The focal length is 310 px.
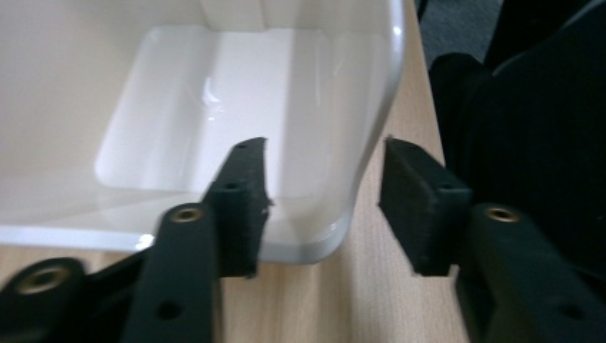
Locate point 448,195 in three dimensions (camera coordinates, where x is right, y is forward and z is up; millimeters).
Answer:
(34, 72, -6)

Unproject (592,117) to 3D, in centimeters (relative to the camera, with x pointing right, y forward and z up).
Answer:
(15.5, 16.4, 2.8)

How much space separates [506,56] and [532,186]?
285 millimetres

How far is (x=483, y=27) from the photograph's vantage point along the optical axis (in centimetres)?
111.1

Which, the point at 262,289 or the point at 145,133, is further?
the point at 145,133

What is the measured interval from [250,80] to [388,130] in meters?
0.091

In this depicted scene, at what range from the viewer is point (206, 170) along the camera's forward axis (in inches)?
6.72

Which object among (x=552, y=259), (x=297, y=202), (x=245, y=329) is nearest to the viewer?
(x=552, y=259)

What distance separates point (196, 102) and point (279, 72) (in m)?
0.056

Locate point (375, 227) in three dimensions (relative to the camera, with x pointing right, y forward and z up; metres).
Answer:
(0.036, 0.151, -0.028)

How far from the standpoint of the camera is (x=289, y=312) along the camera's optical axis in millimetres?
136

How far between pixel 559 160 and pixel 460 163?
62mm

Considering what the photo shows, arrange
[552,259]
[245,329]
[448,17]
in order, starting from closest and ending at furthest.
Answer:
[552,259]
[245,329]
[448,17]

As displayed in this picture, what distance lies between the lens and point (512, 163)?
0.195 m

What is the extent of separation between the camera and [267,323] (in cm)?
13.4

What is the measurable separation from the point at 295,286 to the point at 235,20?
0.576 ft

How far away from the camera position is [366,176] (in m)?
0.165

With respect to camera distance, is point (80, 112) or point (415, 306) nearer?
point (415, 306)

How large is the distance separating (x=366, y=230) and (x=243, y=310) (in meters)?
0.068

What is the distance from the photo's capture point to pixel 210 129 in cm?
18.2

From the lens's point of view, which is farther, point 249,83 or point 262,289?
point 249,83

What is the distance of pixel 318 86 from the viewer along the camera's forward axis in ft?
0.632

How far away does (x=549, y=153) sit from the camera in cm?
17.7
